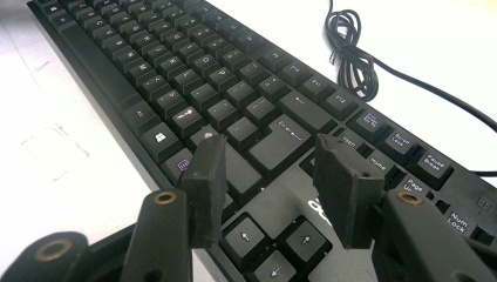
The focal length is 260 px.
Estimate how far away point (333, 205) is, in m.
0.084
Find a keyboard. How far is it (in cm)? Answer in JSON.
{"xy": [189, 79], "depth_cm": 16.8}
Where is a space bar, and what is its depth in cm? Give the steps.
Location: (121, 94)
Edges: (89, 75), (108, 59)
Size in the image = √((108 - 89)² + (75 - 59)²) = 25 px
Physical size ≈ 1.7 cm
Depth = focal length · physical size / size in the image = 260 · 1.7 / 25 = 17.7 cm
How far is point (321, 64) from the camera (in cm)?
21.3
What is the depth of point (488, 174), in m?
0.139
